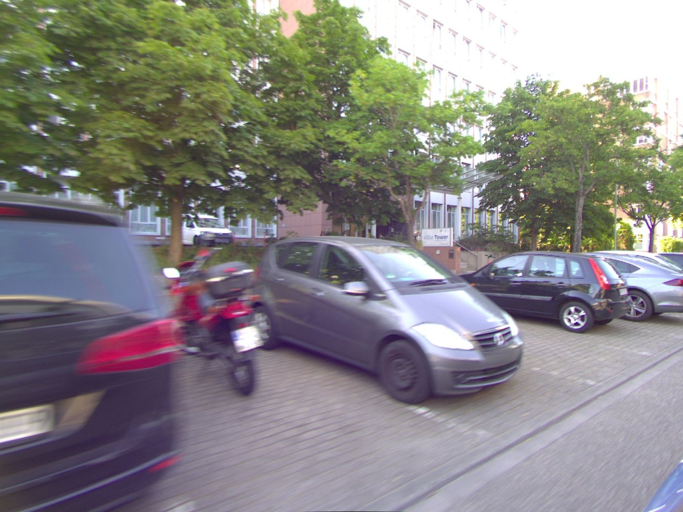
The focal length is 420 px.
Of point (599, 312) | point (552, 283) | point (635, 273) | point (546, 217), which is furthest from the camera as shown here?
point (546, 217)

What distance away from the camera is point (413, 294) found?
4327mm

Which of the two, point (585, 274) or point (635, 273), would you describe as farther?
point (635, 273)

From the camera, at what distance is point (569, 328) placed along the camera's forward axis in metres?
7.92

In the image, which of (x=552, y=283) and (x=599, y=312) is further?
(x=552, y=283)

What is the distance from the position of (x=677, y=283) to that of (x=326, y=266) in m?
8.05

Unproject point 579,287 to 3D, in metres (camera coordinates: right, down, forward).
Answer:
(4.42, 0.56, 7.76)

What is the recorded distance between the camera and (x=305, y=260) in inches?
215

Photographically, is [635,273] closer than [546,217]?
Yes

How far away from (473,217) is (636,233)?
29.3m

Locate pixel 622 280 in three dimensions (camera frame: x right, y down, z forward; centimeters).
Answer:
(513, 44, 758)

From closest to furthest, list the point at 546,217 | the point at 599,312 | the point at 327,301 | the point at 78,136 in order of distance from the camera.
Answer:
1. the point at 327,301
2. the point at 599,312
3. the point at 78,136
4. the point at 546,217

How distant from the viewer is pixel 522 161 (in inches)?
948

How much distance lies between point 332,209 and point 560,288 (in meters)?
9.87

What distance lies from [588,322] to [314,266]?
5.48 metres

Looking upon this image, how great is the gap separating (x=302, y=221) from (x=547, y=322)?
1977 cm

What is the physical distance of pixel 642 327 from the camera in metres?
8.24

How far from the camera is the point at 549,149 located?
2298 centimetres

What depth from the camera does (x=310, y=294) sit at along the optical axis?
5252mm

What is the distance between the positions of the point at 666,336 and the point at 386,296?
6234 mm

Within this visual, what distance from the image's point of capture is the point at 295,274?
559 centimetres

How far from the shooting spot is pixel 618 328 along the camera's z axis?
8.17 metres

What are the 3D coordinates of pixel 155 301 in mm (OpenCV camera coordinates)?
(-1148, 267, 2660)
